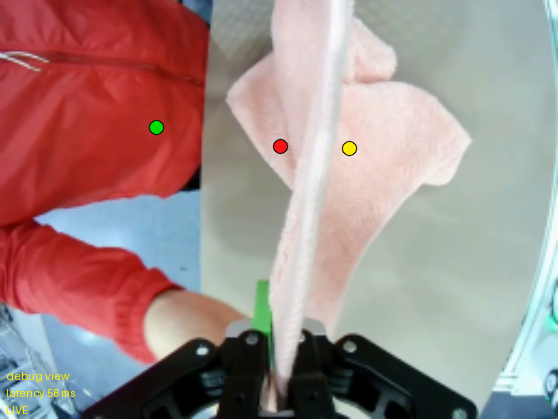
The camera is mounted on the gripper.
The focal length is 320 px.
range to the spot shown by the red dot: 0.495 metres.
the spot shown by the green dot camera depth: 0.436 metres.
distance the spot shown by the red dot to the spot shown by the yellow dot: 0.149 metres.
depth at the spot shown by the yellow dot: 0.375 metres.
